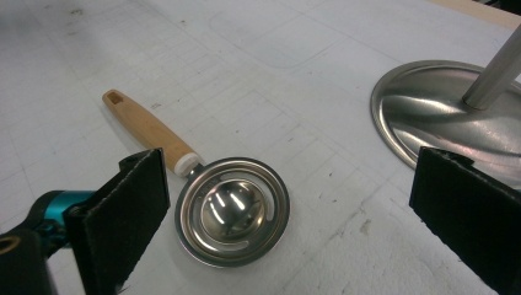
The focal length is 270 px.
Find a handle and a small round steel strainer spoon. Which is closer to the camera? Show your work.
Handle: pixel (146, 128), depth ≈ 20.4 cm
Small round steel strainer spoon: pixel (232, 208), depth ≈ 17.1 cm
Comparison: 17.1 < 20.4
Answer: small round steel strainer spoon
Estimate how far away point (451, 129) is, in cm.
20.0
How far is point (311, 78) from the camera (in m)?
0.26
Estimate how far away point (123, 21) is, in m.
0.34
